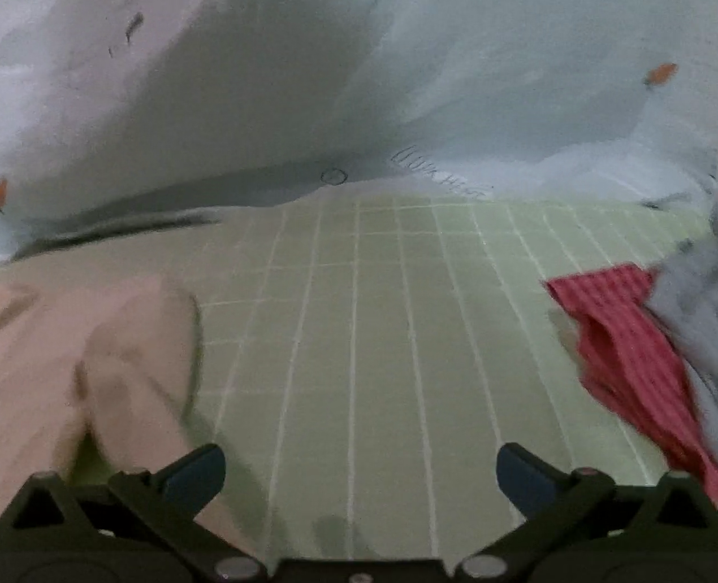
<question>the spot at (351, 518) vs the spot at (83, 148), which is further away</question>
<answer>the spot at (83, 148)</answer>
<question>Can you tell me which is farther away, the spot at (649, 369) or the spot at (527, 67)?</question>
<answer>the spot at (527, 67)</answer>
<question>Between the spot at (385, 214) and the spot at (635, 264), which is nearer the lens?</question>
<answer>the spot at (635, 264)</answer>
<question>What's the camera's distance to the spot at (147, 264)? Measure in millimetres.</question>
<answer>377 millimeters</answer>
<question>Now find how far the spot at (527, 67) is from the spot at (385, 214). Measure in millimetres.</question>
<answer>214 millimeters</answer>
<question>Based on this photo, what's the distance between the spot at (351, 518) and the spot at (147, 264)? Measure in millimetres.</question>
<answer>324 millimeters</answer>
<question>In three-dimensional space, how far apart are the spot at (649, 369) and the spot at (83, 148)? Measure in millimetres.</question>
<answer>547 millimeters</answer>
